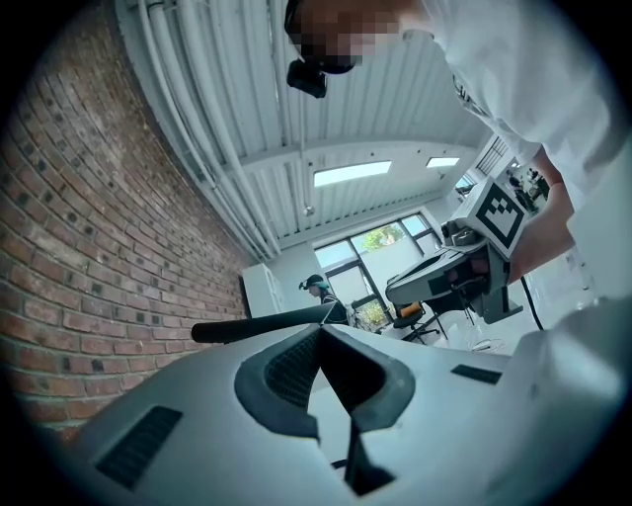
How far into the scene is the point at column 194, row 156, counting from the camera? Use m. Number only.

0.88

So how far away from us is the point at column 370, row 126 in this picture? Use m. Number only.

1.60

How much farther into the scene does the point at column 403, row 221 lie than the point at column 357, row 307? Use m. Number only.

0.87

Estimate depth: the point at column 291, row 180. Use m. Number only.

2.03

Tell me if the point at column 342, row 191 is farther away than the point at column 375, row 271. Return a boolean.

false

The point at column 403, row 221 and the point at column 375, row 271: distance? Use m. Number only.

1.82

